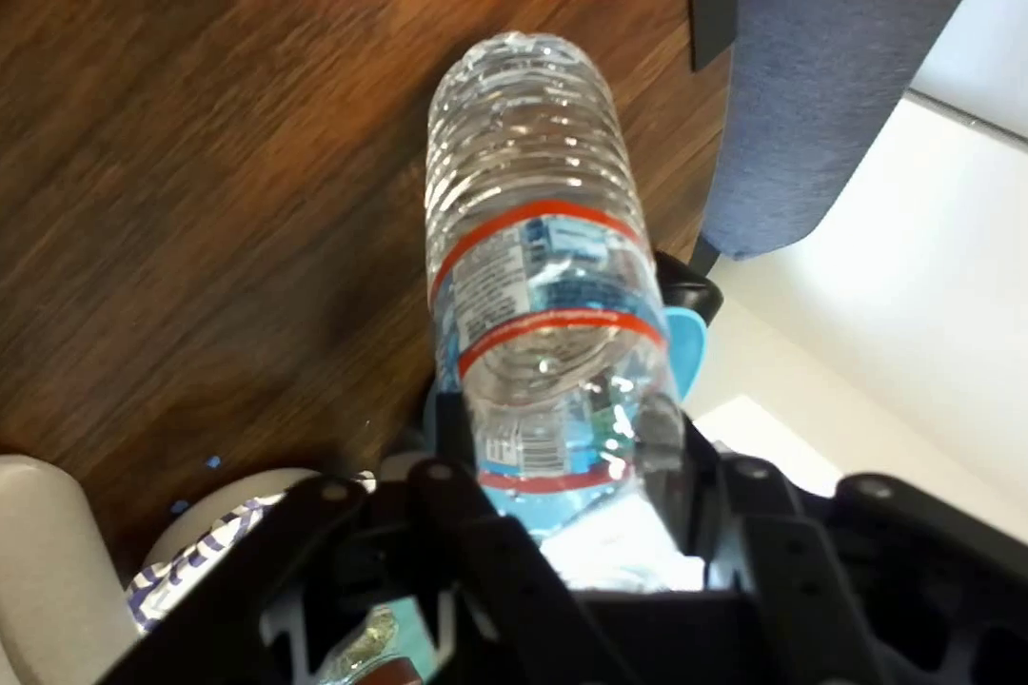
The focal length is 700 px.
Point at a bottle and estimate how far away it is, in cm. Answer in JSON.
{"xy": [546, 307], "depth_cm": 16.0}
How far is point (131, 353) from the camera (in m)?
0.242
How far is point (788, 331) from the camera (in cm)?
146.9
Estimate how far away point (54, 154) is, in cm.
18.5
